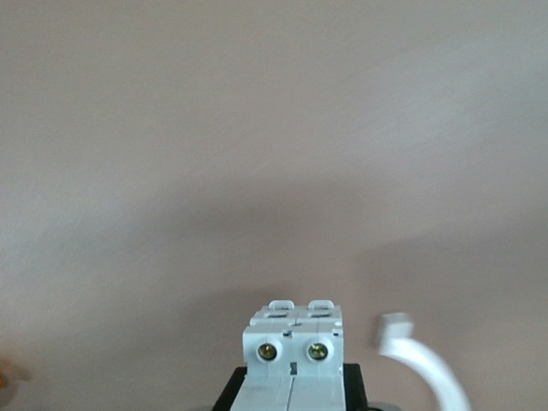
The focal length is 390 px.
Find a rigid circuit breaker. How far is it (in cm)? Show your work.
Location: (291, 400)
Edges: (240, 390), (344, 386)
Span in the image = sqrt((344 - 240)^2 + (390 - 386)^2) = 104 px
Physical span ≈ 3.4 cm
Distance from the camera = focal length * physical span / span in the image = 390 * 3.4 / 104 = 12.8 cm
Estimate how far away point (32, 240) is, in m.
0.254
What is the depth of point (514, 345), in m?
0.257
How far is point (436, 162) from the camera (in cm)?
23.6
